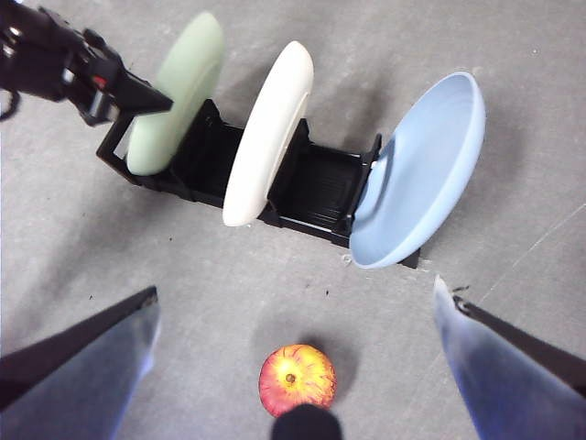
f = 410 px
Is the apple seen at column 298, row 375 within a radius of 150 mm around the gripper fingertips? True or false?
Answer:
False.
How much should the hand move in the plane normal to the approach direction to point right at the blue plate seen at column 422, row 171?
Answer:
Move the gripper 11.2 cm to the right and 2.4 cm down.
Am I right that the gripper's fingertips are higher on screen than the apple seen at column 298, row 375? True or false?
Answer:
True.
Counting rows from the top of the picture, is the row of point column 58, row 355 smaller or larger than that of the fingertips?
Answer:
The row number is larger for point column 58, row 355.
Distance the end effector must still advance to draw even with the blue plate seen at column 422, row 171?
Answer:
Looks like 25.1 cm.
